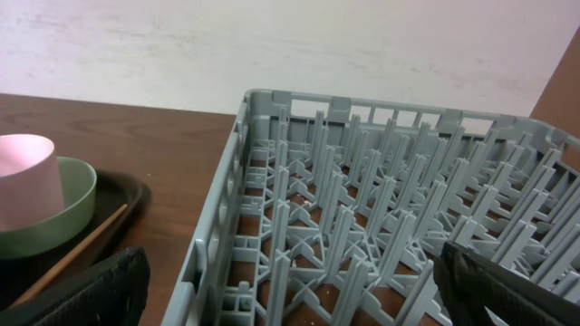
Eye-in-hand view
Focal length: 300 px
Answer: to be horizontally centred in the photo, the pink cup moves right.
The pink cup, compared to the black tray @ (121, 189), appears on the left side in the image.
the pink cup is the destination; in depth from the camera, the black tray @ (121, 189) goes closer
